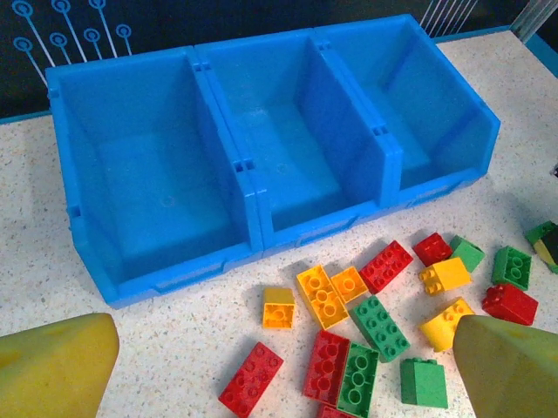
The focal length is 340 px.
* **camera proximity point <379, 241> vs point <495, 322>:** point <495, 322>
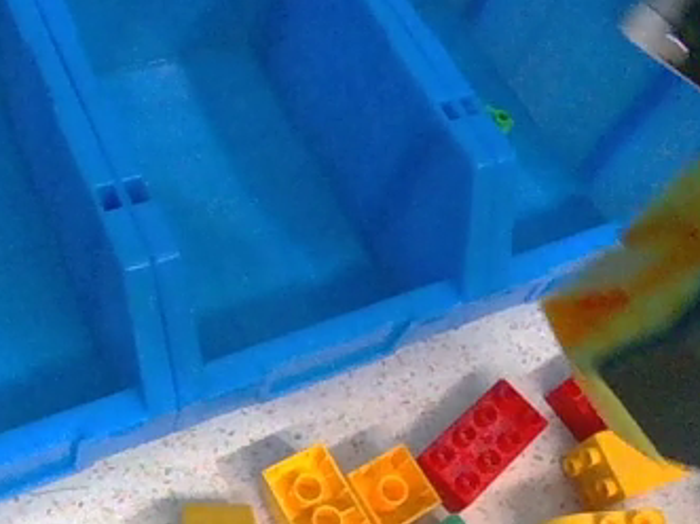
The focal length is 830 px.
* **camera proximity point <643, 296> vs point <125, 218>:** point <643, 296>
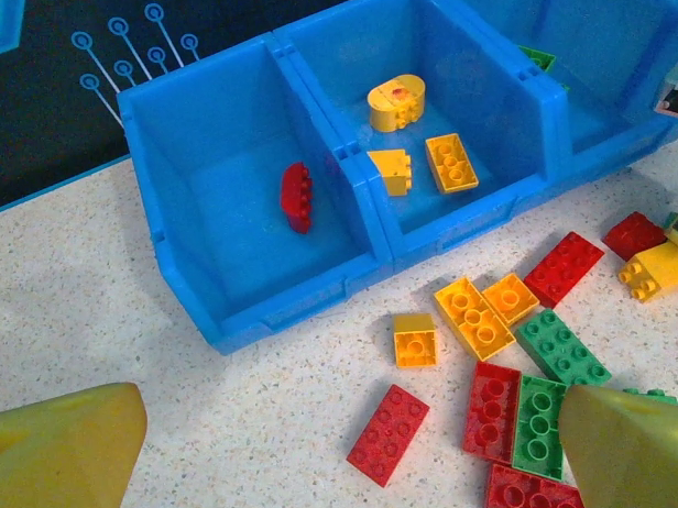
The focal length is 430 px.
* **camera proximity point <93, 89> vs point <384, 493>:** point <384, 493>
